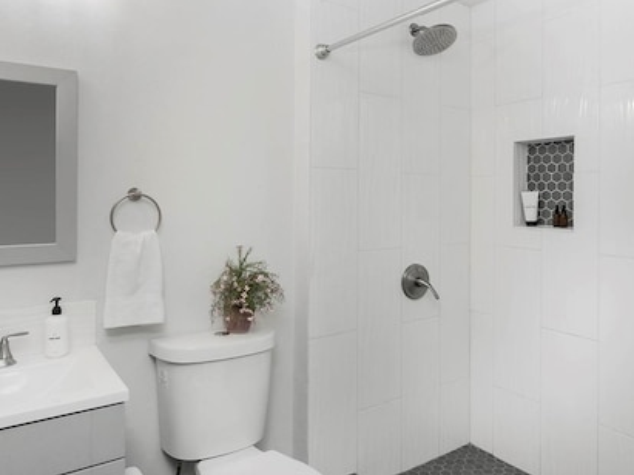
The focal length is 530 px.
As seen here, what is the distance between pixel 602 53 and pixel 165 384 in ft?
6.79

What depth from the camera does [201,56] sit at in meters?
1.98

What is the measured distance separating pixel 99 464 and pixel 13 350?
0.54m

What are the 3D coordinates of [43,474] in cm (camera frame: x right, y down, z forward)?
(-65, 57, 129)

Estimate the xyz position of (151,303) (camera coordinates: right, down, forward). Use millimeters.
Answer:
(-567, 227, 1843)

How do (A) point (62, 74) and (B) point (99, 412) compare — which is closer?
(B) point (99, 412)

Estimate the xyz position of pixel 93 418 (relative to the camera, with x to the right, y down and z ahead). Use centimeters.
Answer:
(-56, 46, 135)

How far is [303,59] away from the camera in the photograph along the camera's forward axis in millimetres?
2136

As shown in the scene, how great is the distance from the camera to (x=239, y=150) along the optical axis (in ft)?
6.75

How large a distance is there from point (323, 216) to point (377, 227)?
28cm

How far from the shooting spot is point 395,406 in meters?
2.34

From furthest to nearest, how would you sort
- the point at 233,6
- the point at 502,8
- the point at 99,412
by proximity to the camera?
the point at 502,8 → the point at 233,6 → the point at 99,412

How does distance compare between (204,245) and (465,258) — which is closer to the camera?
(204,245)

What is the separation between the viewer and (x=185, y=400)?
5.87 feet

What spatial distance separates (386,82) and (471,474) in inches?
70.8

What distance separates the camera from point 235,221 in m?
2.06

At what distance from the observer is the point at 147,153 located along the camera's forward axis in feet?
6.16

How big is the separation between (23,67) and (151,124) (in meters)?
0.40

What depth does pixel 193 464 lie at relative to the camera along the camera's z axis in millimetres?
1968

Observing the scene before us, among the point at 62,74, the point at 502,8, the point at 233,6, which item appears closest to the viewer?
the point at 62,74

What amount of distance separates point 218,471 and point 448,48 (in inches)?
77.7

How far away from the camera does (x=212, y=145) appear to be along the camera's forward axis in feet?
6.56

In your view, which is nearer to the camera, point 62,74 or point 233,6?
point 62,74
